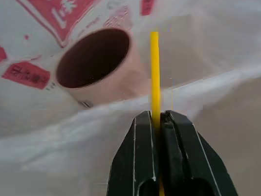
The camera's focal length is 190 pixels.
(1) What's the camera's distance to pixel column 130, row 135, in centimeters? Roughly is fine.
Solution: Roughly 7 cm.
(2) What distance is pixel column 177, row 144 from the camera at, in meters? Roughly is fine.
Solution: 0.07 m from the camera.
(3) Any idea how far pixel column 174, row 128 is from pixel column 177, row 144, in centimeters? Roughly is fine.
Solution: ~1 cm
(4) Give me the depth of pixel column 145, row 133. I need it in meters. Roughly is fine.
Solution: Close to 0.07 m.
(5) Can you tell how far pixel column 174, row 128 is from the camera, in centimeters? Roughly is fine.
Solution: Roughly 7 cm.
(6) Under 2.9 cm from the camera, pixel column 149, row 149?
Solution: no
